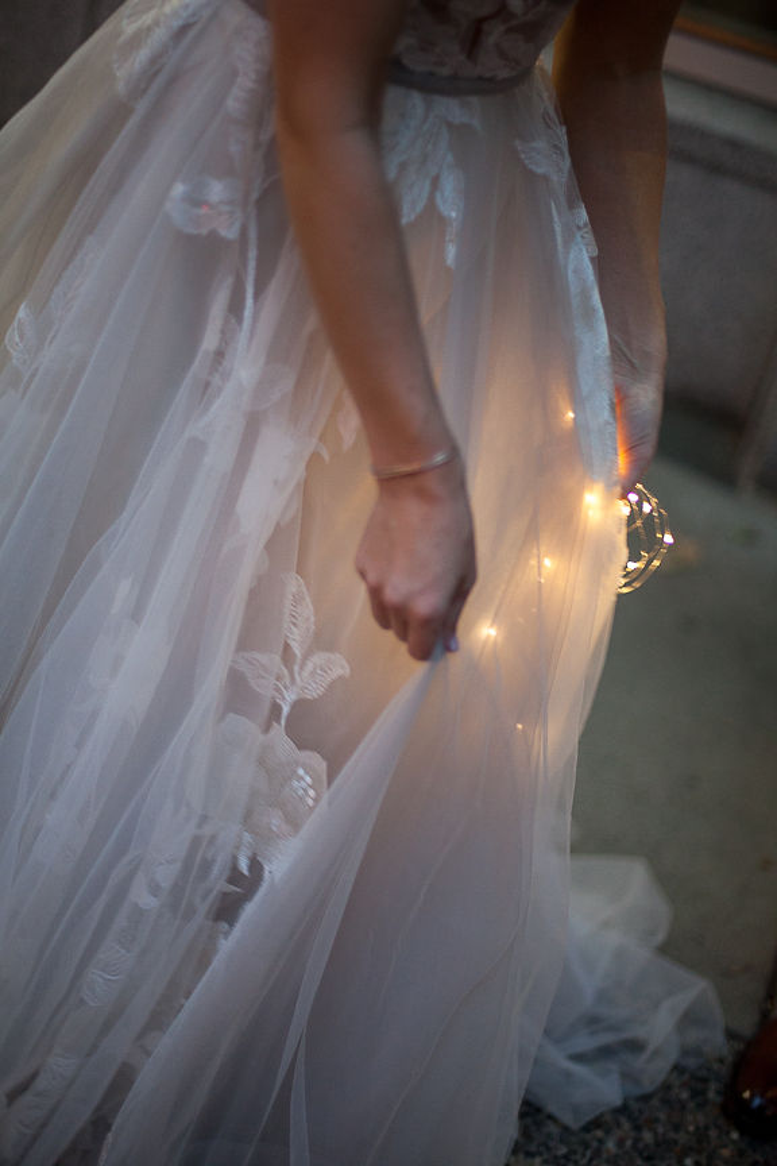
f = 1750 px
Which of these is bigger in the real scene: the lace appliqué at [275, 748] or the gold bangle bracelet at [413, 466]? the lace appliqué
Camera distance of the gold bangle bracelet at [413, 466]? 1.087 m
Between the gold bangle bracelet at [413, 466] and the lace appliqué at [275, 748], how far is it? 0.248 m
